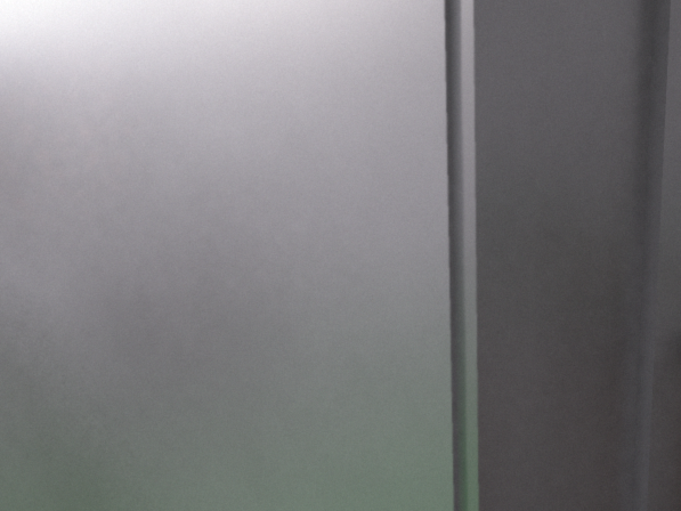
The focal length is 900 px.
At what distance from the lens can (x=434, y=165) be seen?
0.247 metres

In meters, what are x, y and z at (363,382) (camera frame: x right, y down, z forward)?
(0.007, 0.040, 0.279)

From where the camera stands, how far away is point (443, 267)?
0.254 metres

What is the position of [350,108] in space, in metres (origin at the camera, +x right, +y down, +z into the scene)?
(0.003, -0.042, 0.256)

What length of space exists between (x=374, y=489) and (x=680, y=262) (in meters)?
0.230

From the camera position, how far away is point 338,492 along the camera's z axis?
297 millimetres

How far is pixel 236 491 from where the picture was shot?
322mm

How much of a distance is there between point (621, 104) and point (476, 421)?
0.166m

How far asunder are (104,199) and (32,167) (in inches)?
1.47

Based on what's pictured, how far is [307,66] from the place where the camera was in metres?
0.260

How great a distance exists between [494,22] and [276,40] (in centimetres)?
6.4

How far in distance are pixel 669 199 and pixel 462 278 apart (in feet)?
0.672

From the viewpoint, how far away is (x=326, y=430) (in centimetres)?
29.2

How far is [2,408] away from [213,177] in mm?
169

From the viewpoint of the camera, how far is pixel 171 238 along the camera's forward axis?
0.307 m

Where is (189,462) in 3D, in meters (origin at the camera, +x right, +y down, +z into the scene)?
(-0.056, 0.077, 0.331)

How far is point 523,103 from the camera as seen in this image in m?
0.270

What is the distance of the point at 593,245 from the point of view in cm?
35.1
